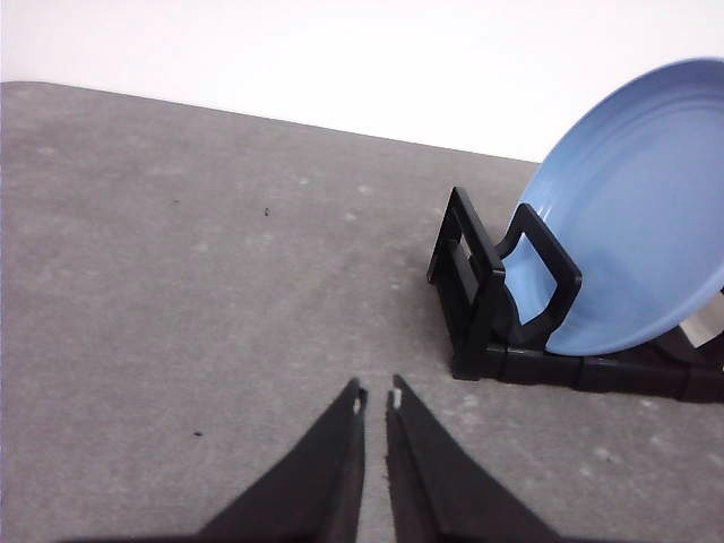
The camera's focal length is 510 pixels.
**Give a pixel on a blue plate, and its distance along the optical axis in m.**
(634, 215), 0.34 metres

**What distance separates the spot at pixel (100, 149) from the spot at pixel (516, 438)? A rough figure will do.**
0.46 metres

